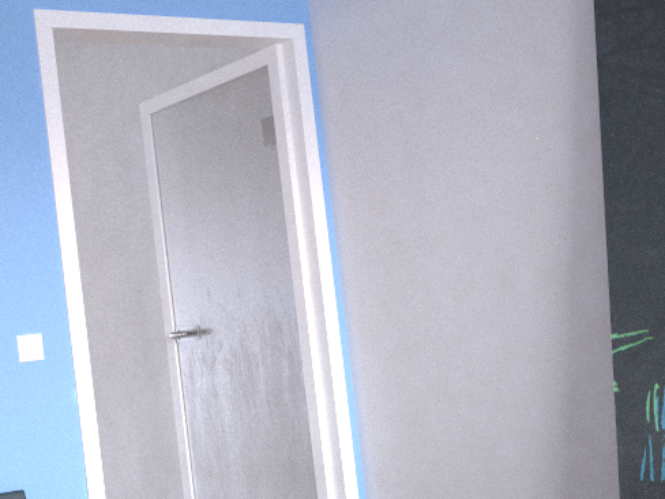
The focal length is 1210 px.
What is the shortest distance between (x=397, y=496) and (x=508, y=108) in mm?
1382

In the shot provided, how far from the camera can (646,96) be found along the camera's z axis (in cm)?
315

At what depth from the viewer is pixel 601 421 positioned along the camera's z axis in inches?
134

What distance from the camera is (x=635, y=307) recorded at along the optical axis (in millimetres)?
3140

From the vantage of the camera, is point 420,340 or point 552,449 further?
point 420,340

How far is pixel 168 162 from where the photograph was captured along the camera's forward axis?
16.1ft

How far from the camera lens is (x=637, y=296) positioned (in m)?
3.14

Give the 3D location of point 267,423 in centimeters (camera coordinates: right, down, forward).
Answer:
(-24, 65, 450)

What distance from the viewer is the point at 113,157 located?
565cm

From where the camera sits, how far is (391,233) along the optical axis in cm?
408

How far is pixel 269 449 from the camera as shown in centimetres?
450

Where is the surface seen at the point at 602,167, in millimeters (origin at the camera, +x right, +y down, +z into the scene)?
(703, -212, 3252)

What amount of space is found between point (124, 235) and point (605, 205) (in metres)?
2.91

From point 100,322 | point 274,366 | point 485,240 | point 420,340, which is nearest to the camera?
point 485,240

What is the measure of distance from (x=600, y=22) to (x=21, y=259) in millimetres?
1781

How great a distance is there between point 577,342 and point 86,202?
313cm

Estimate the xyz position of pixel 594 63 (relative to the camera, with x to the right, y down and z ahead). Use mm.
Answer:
(705, -499, 3381)

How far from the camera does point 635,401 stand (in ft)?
10.2

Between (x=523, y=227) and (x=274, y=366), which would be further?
(x=274, y=366)

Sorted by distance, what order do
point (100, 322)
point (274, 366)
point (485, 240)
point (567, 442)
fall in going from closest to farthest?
point (567, 442) → point (485, 240) → point (274, 366) → point (100, 322)

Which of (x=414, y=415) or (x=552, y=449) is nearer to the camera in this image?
(x=552, y=449)

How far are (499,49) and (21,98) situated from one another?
1.45m

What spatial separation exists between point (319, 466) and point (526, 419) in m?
0.93
